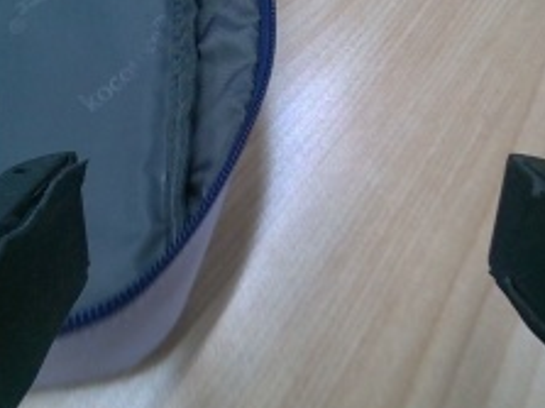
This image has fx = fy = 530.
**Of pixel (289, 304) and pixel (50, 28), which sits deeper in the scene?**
Pixel (50, 28).

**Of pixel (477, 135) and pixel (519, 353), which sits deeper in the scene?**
Pixel (477, 135).

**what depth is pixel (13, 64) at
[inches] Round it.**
7 inches.

